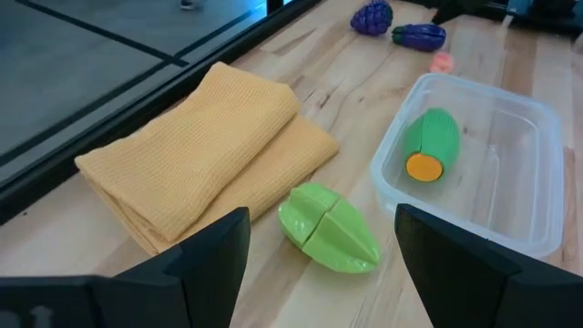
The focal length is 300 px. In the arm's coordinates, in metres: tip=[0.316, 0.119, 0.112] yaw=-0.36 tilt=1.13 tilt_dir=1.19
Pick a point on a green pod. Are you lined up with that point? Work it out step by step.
Green pod: pixel (326, 230)
Spot straight below the gripper: (303, 322)
Offset right in the image ≈ 0.014 m
Offset up in the image ≈ 0.047 m
Image right, in the arm's axes = (cos(yaw), sin(yaw)) = (cos(-0.36), sin(-0.36)) = (0.936, -0.352)
Image up, in the arm's axes = (-sin(yaw), cos(yaw)) = (0.352, 0.936)
Move = offset right · image right + offset up · image up = 0.014 · (0.936, -0.352) + 0.047 · (0.352, 0.936) = (0.030, 0.039) m
Target = tip + move = (0.316, 0.119) + (0.030, 0.039) = (0.346, 0.158) m
Distance to move = √(0.030² + 0.039²) = 0.049 m
Lined up (within 0.02 m)? 0.049 ≥ 0.02, so no
